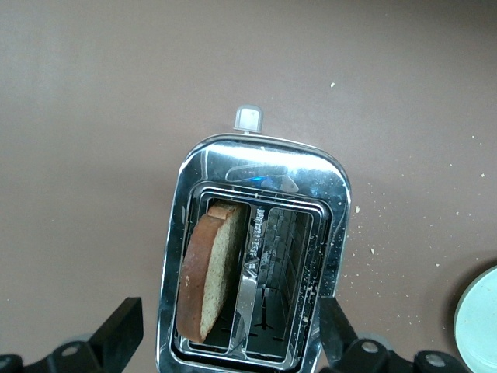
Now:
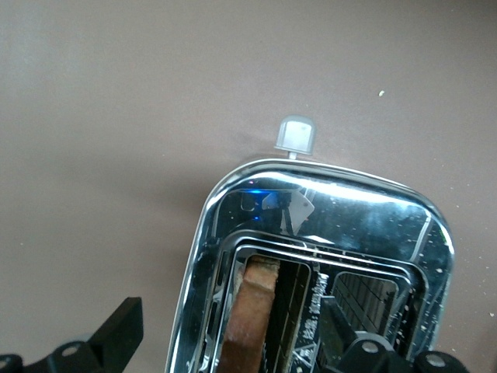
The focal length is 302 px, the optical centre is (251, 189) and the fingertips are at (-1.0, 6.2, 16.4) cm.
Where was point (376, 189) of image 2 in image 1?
[292, 150]
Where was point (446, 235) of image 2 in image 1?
[342, 178]
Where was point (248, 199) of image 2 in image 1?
[207, 160]
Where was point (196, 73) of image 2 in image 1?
[183, 77]
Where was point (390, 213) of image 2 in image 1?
[302, 165]
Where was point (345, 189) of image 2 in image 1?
[270, 151]
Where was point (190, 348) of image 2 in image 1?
[174, 263]
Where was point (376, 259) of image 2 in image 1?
[298, 198]
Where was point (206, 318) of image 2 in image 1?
[184, 243]
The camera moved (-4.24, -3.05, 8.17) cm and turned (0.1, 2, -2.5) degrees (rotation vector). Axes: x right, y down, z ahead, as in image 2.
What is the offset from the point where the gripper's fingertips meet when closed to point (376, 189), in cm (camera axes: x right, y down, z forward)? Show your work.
Same point in image 1: (292, 150)
Lens distortion: small
With the camera's turn undone = (292, 150) rotated by (-0.1, -2, 2.5) degrees = (283, 152)
Parallax in x = 283 − 376 = -93 px
Pixels from centre = 283 − 251 = 32 px
Depth = (focal length × move right − pixels from centre × move ahead) ÷ parallax = (302 × (-4.24) − 32 × 8.17) ÷ (-93) = (-1280.48 − 261.44) ÷ (-93) = -1541.92 ÷ (-93) = 16.6 cm
Right of the camera = (x − centre x) × depth ÷ focal length = (376 − 251) × 16.6 ÷ 302 = 6.9 cm
Down from the camera = (y − centre y) × depth ÷ focal length = (189 − 189) × 16.6 ÷ 302 = 0.0 cm
From the fingertips = (right, down, depth) − fingertips = (6.9, 0.0, 16.6) − (-1.0, 6.2, 16.4) = (7.9, -6.2, 0.2) cm
Would closing now pinch that exact spot? no
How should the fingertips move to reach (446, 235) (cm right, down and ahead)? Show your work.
Same point in image 1: (342, 178)
Lens distortion: small
With the camera's turn undone = (342, 178) rotated by (-0.1, -2, 2.5) degrees = (331, 182)
Parallax in x = 331 − 446 = -115 px
Pixels from centre = 331 − 251 = 80 px
Depth = (focal length × move right − pixels from centre × move ahead) ÷ parallax = (302 × (-4.24) − 80 × 8.17) ÷ (-115) = (-1280.48 − 653.6) ÷ (-115) = -1934.08 ÷ (-115) = 16.8 cm
Right of the camera ≈ 11.0 cm
Down from the camera ≈ 2.6 cm
From the fingertips = (right, down, depth) − fingertips = (11.0, 2.6, 16.8) − (-1.0, 6.2, 16.4) = (12.0, -3.6, 0.4) cm
Would closing now pinch that exact spot? no
